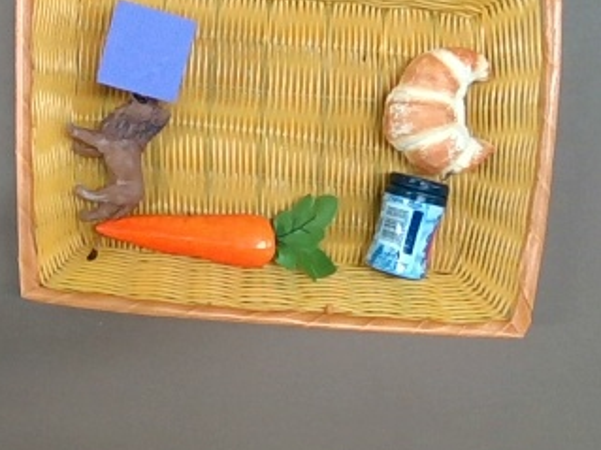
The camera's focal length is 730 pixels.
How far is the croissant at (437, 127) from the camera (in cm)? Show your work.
Real span ~ 9.7 cm
Opposite edges: (434, 50), (439, 176)
Span in pixels = sqrt((439 - 434)**2 + (176 - 50)**2) = 126 px
Distance = focal length * real span / span in pixels = 730 * 9.7 / 126 = 56.2 cm
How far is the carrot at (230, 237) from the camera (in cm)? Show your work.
Real span ~ 16.9 cm
Opposite edges: (110, 237), (321, 237)
Span in pixels = 321 - 110 = 211 px
Distance = focal length * real span / span in pixels = 730 * 16.9 / 211 = 58.5 cm
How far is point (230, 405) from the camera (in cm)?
63.0
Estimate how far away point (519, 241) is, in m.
0.56
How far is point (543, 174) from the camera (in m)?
0.54
